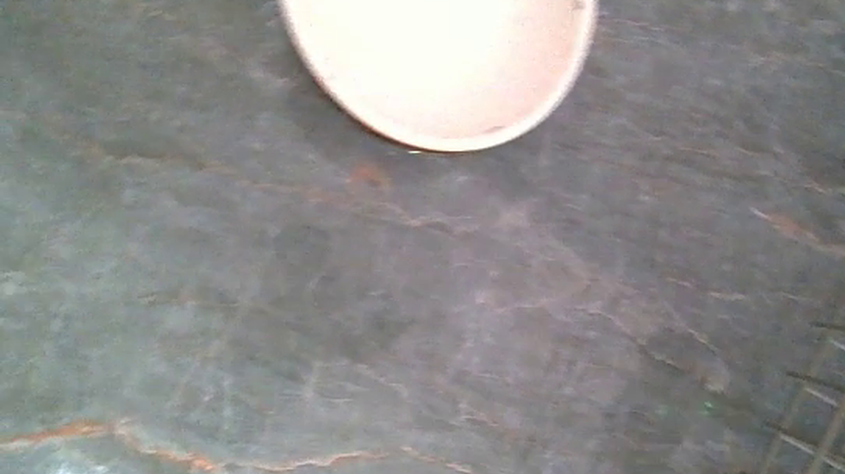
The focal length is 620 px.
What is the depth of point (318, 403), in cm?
28.5
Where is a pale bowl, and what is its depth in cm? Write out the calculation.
Position in the image: (438, 21)
Edges: (292, 39), (590, 39)
Size in the image = 590 - 292 = 298 px
True size ~ 11.1 cm
Distance = focal length * true size / size in the image = 620 * 11.1 / 298 = 23.1 cm
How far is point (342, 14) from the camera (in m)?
0.23
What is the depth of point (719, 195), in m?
0.34
